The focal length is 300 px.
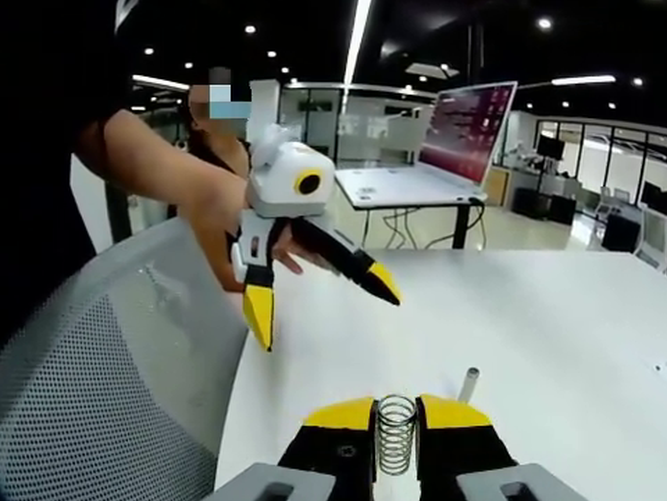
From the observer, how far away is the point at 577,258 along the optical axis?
63.6 cm

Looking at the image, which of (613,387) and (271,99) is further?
(271,99)

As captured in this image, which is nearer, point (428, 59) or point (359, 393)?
point (359, 393)

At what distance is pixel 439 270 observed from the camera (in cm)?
55.7

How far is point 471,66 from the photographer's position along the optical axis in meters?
0.572

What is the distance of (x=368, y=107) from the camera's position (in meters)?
5.189

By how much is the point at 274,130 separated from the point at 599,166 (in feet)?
19.718

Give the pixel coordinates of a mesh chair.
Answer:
(99, 402)

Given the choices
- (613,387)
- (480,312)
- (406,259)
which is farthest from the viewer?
(406,259)

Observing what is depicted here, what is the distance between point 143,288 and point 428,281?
45.2 cm

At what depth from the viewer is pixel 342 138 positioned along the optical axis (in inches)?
213.56

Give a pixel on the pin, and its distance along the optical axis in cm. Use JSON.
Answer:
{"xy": [471, 382], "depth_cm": 22.4}

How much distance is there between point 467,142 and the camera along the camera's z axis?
550 mm

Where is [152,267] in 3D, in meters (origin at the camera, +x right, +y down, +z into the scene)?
(-0.192, 0.014, 0.268)

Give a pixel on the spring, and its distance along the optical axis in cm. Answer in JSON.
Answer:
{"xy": [396, 432], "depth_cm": 10.2}

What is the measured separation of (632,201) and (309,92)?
6.263 meters

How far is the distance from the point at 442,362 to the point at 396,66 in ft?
18.748

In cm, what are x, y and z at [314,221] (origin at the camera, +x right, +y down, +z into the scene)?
(-2.0, -3.0, 30.8)

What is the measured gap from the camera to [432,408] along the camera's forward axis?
0.088 meters

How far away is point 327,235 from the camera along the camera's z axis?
1.006 feet
